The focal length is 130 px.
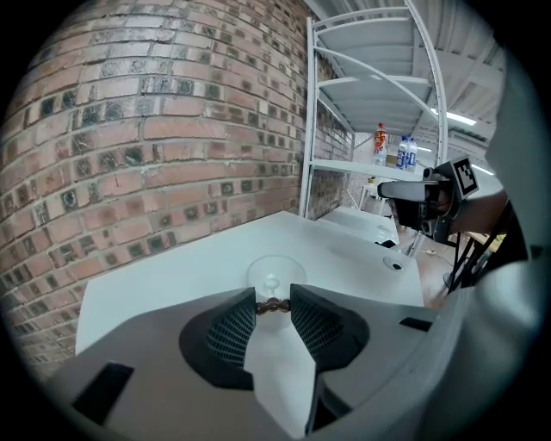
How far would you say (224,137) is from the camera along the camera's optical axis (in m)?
0.349

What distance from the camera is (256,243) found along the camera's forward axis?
39.4 cm

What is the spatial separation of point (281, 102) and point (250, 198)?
44.8 cm

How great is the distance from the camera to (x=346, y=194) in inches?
56.60

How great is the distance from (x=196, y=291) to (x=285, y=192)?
555mm

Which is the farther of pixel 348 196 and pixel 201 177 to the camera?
pixel 348 196

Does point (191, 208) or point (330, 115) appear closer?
point (191, 208)

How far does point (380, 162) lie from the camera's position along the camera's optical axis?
0.480 m

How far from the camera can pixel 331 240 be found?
0.420 m

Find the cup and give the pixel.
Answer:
(274,274)

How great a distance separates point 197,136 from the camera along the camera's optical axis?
0.294 metres

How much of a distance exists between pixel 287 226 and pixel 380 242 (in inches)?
26.02

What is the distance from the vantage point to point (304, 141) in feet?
2.099

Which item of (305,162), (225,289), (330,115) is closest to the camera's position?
(225,289)

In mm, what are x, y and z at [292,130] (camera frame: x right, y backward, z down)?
(79, -548, -425)

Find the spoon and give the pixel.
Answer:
(270, 306)

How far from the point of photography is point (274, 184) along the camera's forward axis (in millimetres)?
576

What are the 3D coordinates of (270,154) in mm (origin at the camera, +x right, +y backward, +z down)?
(-20, -506, -268)

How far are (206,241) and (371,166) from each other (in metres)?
0.683
